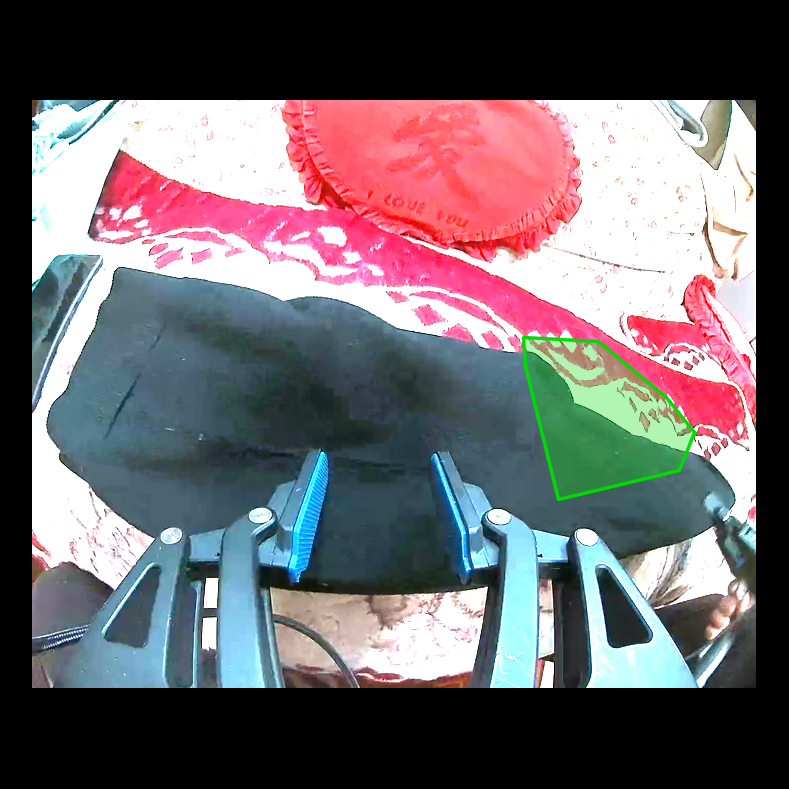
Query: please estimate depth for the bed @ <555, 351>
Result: Depth: 273 mm.
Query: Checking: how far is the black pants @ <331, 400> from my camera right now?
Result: 145 mm from the camera.
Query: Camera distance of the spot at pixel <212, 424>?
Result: I'd say 122 mm.
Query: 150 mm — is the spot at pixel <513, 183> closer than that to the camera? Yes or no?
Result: no
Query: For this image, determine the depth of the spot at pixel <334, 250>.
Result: Its depth is about 233 mm.
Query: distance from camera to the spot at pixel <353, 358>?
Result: I'd estimate 153 mm.
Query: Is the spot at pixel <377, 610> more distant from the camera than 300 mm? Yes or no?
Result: no
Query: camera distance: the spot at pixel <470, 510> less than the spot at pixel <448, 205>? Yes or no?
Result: yes
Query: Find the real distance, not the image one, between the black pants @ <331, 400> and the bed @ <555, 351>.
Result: My estimate is 235 mm.
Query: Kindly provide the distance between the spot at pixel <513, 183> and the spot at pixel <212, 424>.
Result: roughly 415 mm
